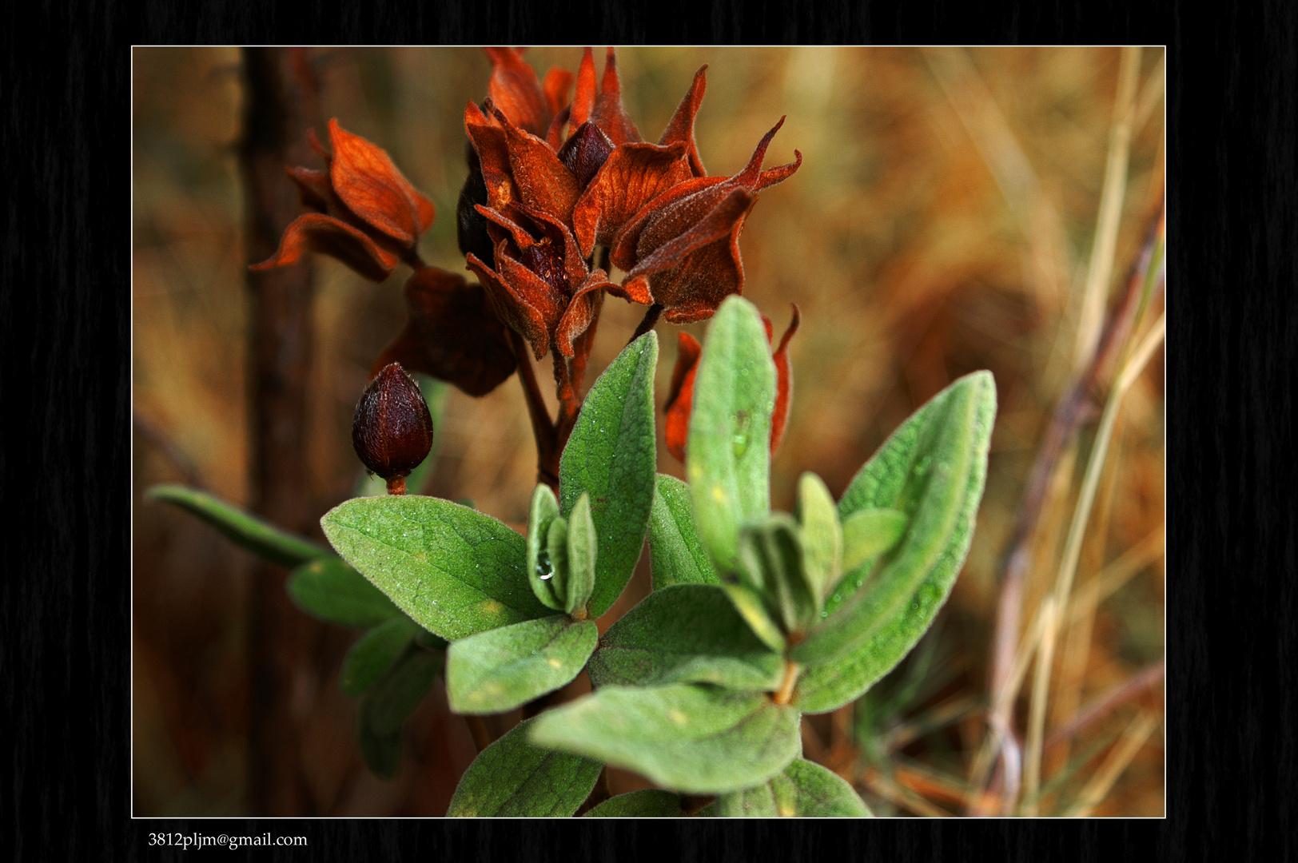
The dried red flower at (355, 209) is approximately 0.02 meters in width.
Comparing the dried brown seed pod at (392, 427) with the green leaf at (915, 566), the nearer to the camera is the green leaf.
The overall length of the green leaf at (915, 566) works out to 0.04 meters.
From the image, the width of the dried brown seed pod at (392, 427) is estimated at 0.01 meters.
